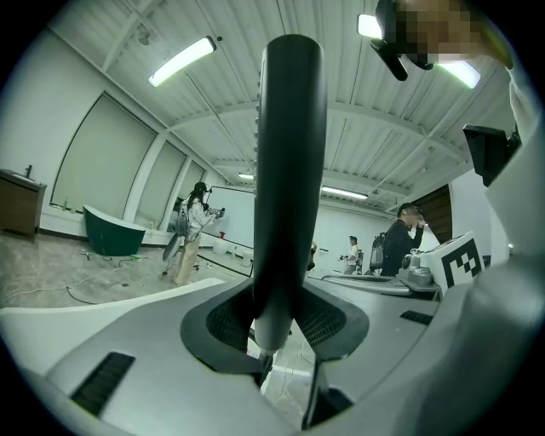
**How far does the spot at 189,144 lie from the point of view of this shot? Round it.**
316 cm

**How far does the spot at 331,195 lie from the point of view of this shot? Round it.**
484 cm

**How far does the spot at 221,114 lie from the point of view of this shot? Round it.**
202 cm

